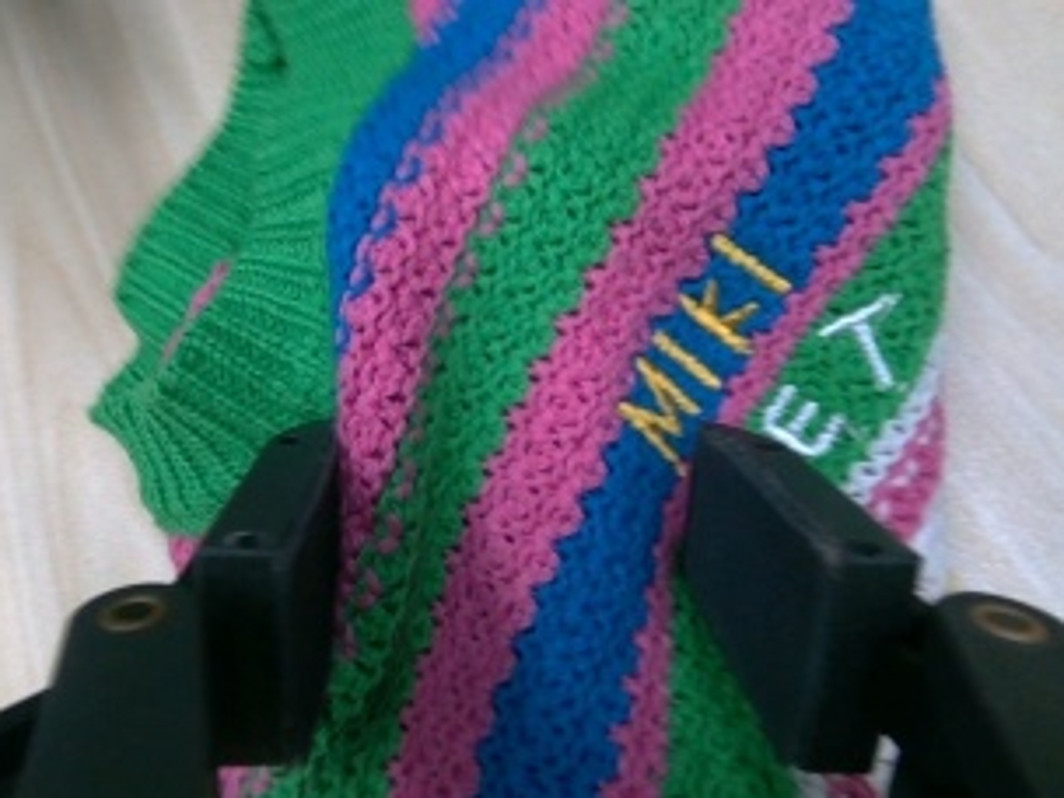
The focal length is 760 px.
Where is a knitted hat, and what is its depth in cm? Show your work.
Position in the image: (638, 232)
Endpoints: (342, 412), (940, 426)
Size in pixels = √((940 − 342)² + (426 − 412)²) = 598 px
Real size ≈ 7.2 cm
Distance = focal length × real size ÷ size in pixels = 760 × 7.2 ÷ 598 = 9.2 cm
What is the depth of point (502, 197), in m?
0.093
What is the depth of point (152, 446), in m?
0.126
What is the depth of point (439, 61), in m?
0.109
